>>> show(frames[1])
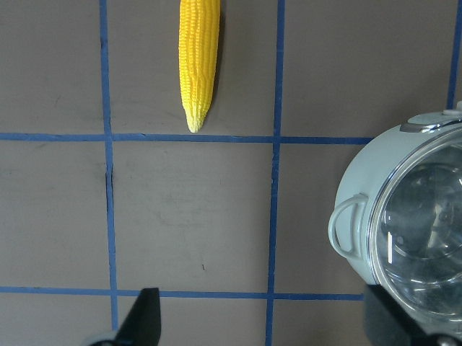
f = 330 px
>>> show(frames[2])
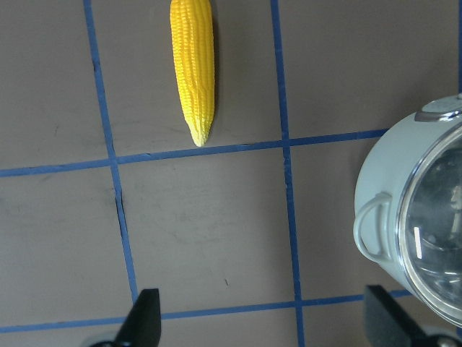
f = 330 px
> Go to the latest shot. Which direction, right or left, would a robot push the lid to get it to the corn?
left
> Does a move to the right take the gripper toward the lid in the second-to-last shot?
yes
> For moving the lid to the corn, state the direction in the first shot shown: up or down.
up
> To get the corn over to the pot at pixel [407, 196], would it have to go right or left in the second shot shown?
right
